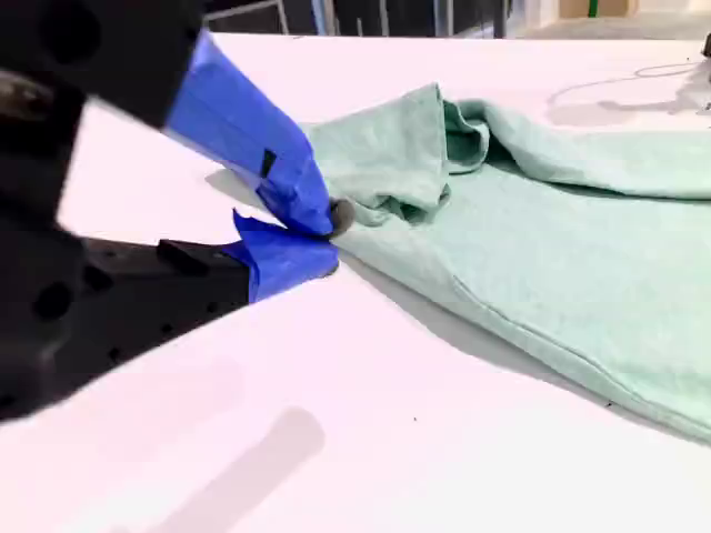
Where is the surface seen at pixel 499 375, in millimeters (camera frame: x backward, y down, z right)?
(-135, 37, 33)

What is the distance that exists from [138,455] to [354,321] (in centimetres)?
7.3

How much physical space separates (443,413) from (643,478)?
46 millimetres

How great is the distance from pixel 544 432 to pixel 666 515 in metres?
0.028

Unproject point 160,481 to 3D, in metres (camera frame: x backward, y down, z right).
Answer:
(-0.121, 0.061, -0.054)

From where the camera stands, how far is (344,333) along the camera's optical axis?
158mm

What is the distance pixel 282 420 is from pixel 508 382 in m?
0.063

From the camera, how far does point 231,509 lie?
0.112 metres

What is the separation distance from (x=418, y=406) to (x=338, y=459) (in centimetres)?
2.5

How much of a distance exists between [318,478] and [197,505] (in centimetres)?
2.8

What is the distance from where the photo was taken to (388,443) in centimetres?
12.1

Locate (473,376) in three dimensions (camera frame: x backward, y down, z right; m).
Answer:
(-0.136, 0.038, 0.026)

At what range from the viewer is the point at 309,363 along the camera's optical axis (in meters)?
0.148

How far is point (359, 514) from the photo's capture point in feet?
0.352

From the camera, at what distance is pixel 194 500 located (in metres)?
0.115

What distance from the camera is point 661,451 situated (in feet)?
0.366

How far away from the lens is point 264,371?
14.8 centimetres

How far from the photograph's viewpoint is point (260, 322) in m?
0.168
